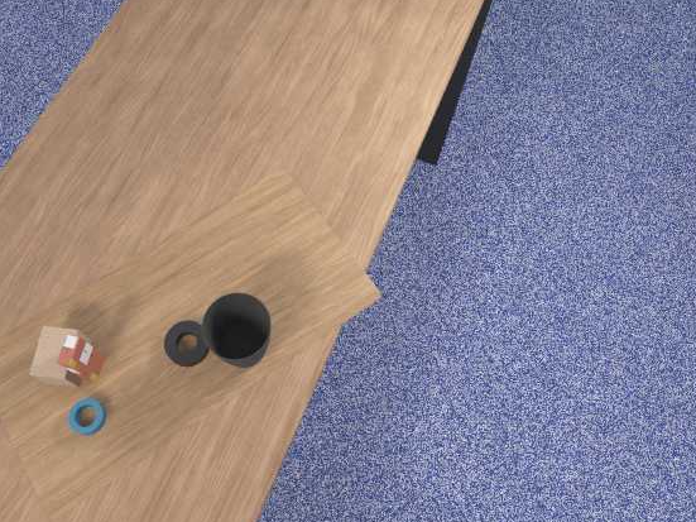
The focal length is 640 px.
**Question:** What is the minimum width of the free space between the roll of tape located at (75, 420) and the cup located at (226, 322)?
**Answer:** 0.187 meters

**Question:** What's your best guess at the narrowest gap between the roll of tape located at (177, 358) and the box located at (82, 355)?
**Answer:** 0.094 meters

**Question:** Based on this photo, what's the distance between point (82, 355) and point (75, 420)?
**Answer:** 0.107 meters

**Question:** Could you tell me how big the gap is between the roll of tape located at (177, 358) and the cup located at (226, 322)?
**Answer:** 0.015 meters

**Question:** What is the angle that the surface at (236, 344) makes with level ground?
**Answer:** 0°

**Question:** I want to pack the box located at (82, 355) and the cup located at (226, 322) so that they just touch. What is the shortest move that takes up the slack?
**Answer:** 0.167 meters

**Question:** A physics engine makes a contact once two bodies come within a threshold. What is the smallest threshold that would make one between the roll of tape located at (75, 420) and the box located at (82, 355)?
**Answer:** 0.026 meters

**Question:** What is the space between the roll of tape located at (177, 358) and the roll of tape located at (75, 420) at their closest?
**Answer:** 0.119 meters

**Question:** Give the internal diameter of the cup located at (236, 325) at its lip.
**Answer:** 0.095 meters

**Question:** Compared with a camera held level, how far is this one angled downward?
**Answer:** 68°

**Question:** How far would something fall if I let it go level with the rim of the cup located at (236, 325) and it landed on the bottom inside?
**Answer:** 0.107 meters

